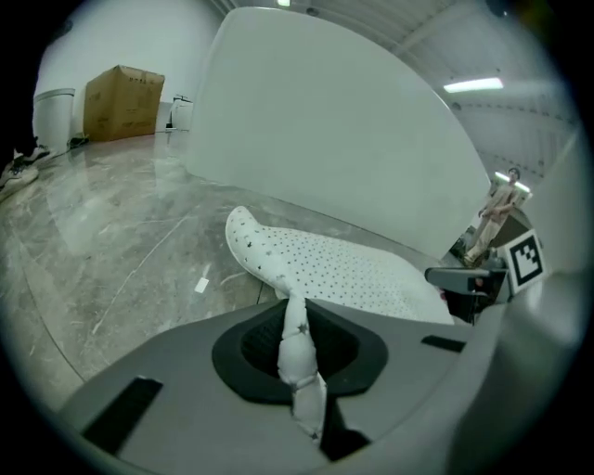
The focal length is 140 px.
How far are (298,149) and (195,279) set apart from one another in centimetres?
37.5

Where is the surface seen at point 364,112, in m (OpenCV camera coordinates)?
(0.183, -0.324, 0.281)

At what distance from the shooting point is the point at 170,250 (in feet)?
0.530

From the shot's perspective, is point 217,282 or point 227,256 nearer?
point 217,282

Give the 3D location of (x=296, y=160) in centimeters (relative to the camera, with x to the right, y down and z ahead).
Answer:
(0.2, -20.7, 36.6)

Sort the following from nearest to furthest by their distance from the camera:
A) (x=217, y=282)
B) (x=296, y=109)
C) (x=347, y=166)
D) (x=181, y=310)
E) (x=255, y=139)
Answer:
(x=181, y=310)
(x=217, y=282)
(x=296, y=109)
(x=255, y=139)
(x=347, y=166)

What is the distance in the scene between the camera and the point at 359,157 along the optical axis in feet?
1.163

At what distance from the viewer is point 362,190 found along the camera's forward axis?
41.3cm

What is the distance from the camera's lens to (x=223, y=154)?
0.350 metres

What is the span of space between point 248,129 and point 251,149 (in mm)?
57

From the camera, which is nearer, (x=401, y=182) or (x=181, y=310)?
(x=181, y=310)

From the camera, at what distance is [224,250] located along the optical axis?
203 mm

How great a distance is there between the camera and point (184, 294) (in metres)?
0.126

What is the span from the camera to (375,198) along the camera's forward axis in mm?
427

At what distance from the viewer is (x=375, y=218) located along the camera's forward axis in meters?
0.469

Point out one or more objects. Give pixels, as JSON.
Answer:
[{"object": "bath mat", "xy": [297, 348]}]

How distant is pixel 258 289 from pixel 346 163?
39.1 centimetres

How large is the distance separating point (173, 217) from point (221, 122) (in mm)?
291
